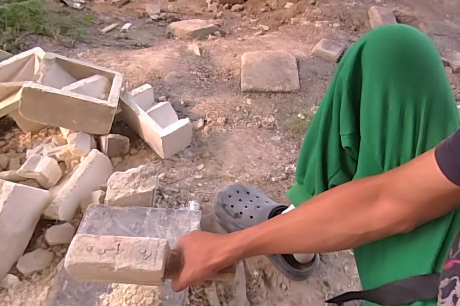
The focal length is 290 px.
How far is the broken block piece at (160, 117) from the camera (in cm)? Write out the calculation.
Endpoints: (124, 92), (182, 150)
Physical span ≈ 23.9 cm
Span in the image = √((182 − 124)² + (150 − 92)²) = 82 px
Depth = focal length × physical span ÷ span in the image = 290 × 23.9 ÷ 82 = 84.5 cm
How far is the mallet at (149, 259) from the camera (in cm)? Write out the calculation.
Endpoints: (64, 258), (235, 266)
Physical span ≈ 26.5 cm
Span in the image = √((235 − 64)² + (266 − 258)²) = 171 px
Depth = focal length × physical span ÷ span in the image = 290 × 26.5 ÷ 171 = 44.9 cm
